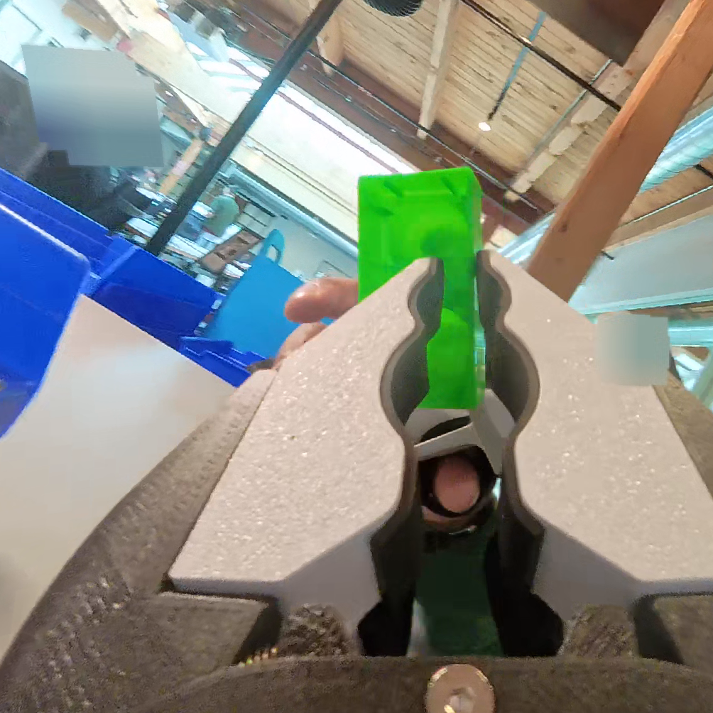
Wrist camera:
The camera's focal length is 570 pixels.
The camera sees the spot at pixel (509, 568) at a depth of 7.6 cm.
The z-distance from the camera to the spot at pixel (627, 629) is 5.7 cm.
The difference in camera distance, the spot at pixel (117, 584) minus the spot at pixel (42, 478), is -23.4 cm.
